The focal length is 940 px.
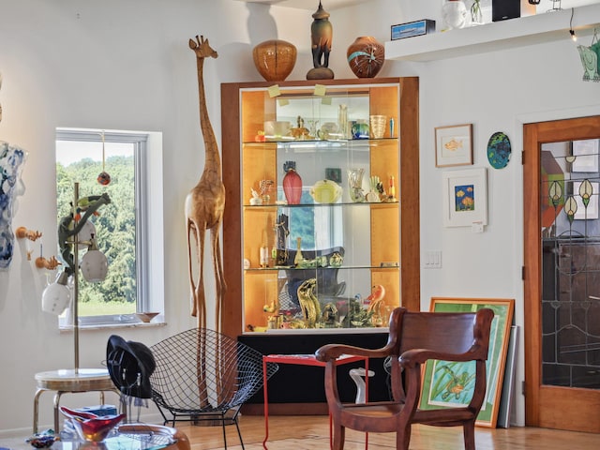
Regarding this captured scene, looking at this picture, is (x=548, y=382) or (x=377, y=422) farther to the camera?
(x=548, y=382)

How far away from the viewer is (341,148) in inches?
282

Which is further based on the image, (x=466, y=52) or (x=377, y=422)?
(x=466, y=52)

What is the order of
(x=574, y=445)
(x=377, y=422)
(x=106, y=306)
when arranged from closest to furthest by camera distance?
(x=377, y=422) < (x=574, y=445) < (x=106, y=306)

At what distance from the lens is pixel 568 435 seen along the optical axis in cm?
610

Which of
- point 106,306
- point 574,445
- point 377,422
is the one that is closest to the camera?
point 377,422

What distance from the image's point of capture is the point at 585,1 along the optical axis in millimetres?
6527

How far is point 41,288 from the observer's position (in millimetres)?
6352

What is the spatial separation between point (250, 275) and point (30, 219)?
5.59 feet

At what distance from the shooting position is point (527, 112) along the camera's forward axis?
652cm

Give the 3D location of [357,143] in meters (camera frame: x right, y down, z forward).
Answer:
(0.44, -0.62, 7.15)

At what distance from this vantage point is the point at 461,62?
6.87 m

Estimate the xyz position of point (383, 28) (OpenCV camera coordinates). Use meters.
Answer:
(0.65, -1.53, 7.33)

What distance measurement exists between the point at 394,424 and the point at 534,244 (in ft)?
8.47

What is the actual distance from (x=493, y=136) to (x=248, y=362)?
93.9 inches

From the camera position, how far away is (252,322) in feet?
23.4

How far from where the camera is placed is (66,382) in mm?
5211

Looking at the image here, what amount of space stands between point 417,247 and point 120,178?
2.29m

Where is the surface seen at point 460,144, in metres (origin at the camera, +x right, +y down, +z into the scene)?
(1.17, -0.58, 6.87)

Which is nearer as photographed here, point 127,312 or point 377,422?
point 377,422

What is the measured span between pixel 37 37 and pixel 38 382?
8.12 feet

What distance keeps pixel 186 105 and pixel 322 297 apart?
5.80 feet

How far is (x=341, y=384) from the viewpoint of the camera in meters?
7.03
